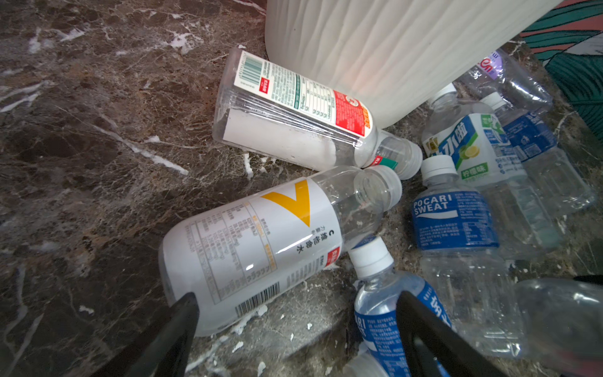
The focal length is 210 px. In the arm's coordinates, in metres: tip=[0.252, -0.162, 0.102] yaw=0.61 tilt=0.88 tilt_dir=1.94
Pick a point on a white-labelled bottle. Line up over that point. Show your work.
White-labelled bottle: pixel (261, 241)
Spot straight below the gripper: (276, 296)
Error right in the image ≈ -0.014 m
Error up in the image ≈ 0.028 m
Image right, in the arm's axes = (cos(yaw), sin(yaw)) = (cos(0.61), sin(0.61)) = (0.820, 0.573)
Image up, in the arm's axes = (-sin(yaw), cos(yaw)) = (-0.573, 0.820)
Move = error right × image right + error up × image up = -0.014 × (0.820, 0.573) + 0.028 × (-0.573, 0.820) = (-0.028, 0.015) m
Goal = tip + move = (0.252, -0.162) + (-0.028, 0.015) = (0.224, -0.147) m
Length of the move = √((-0.028)² + 0.015²) = 0.032 m
Lined up to begin with (within 0.02 m)? 0.032 ≥ 0.02, so no
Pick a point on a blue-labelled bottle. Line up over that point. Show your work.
Blue-labelled bottle: pixel (388, 313)
Spot straight below the gripper: (276, 296)
Error right in the image ≈ 0.079 m
Error up in the image ≈ -0.013 m
Image right, in the arm's axes = (cos(yaw), sin(yaw)) = (cos(0.61), sin(0.61)) = (0.820, 0.573)
Image up, in the arm's axes = (-sin(yaw), cos(yaw)) = (-0.573, 0.820)
Move = error right × image right + error up × image up = 0.079 × (0.820, 0.573) + (-0.013) × (-0.573, 0.820) = (0.072, 0.035) m
Goal = tip + move = (0.252, -0.162) + (0.072, 0.035) = (0.324, -0.127) m
Length of the move = √(0.072² + 0.035²) = 0.080 m
Lined up to begin with (within 0.02 m)? 0.080 ≥ 0.02, so no
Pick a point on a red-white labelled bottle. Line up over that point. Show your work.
Red-white labelled bottle: pixel (294, 111)
Spot straight below the gripper: (276, 296)
Error right in the image ≈ 0.007 m
Error up in the image ≈ 0.116 m
Image right, in the arm's axes = (cos(yaw), sin(yaw)) = (cos(0.61), sin(0.61)) = (0.820, 0.573)
Image up, in the arm's axes = (-sin(yaw), cos(yaw)) = (-0.573, 0.820)
Move = error right × image right + error up × image up = 0.007 × (0.820, 0.573) + 0.116 × (-0.573, 0.820) = (-0.061, 0.099) m
Goal = tip + move = (0.252, -0.162) + (-0.061, 0.099) = (0.191, -0.063) m
Length of the move = √((-0.061)² + 0.099²) = 0.116 m
Lined up to begin with (within 0.02 m)? 0.116 ≥ 0.02, so no
